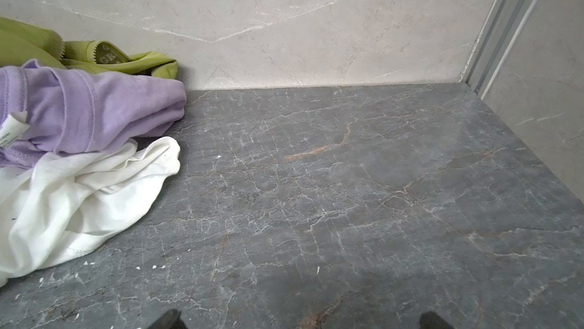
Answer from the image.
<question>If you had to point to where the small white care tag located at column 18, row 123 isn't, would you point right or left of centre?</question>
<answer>right</answer>
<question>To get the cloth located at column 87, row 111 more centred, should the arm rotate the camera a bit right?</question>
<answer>no</answer>
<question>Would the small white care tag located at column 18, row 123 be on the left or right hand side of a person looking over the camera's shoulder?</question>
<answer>left</answer>
